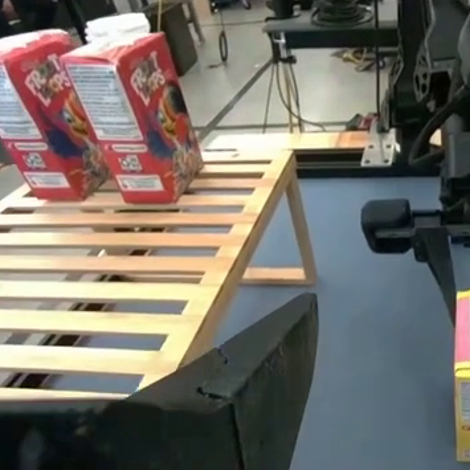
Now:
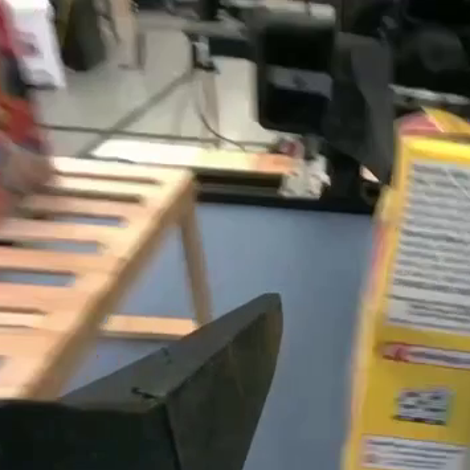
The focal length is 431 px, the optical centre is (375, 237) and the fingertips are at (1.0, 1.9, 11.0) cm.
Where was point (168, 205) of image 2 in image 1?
[280, 183]
